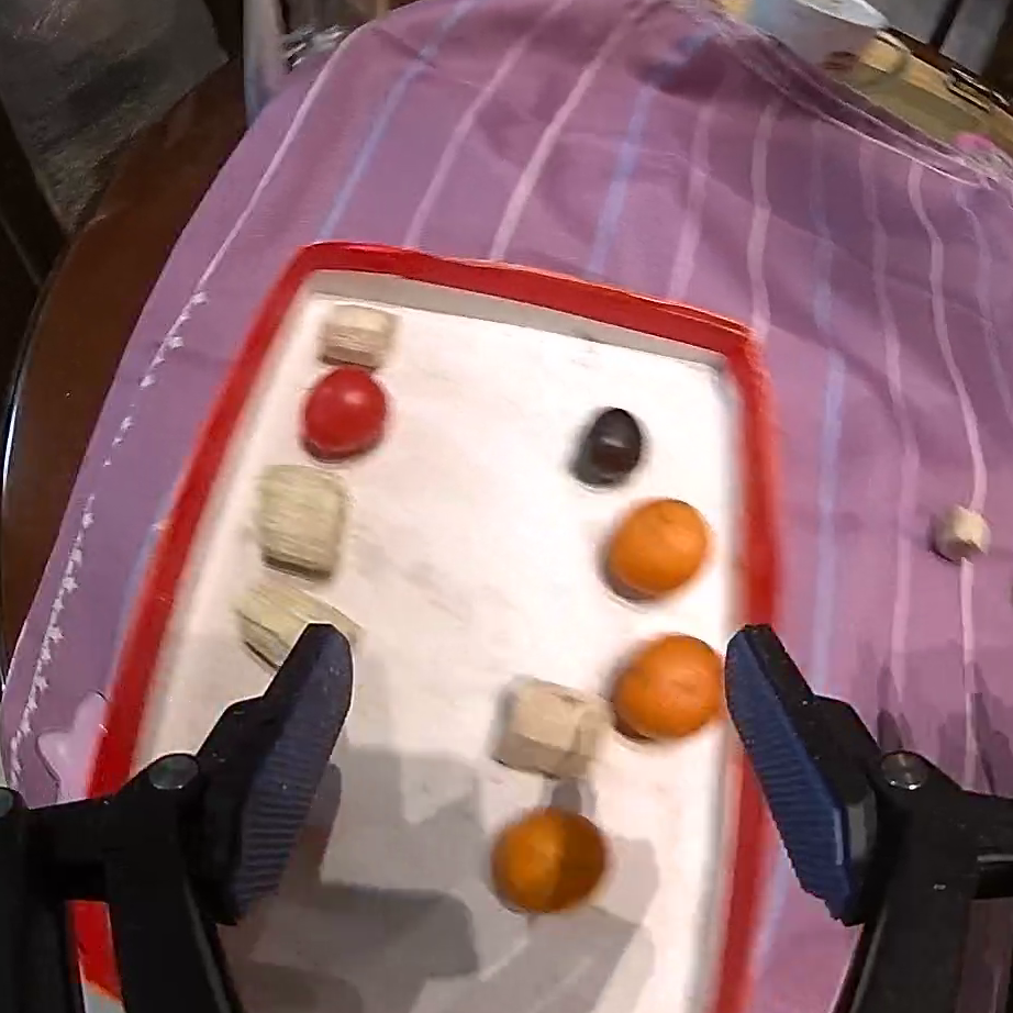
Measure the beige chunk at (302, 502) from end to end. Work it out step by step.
True span ≈ 3.4 cm
Opposite edges: (295, 568), (306, 466)
Span in pixels = √((306 - 295)² + (568 - 466)²) = 103 px
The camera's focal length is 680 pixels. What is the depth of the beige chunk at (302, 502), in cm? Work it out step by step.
Depth = focal length · true span / span in pixels = 680 · 3.4 / 103 = 22.4 cm
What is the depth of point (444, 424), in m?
0.26
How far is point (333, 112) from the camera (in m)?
0.30
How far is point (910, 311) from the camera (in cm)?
34.5
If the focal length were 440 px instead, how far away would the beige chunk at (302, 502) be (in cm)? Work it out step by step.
Depth = focal length · true span / span in pixels = 440 · 3.4 / 103 = 14.5 cm
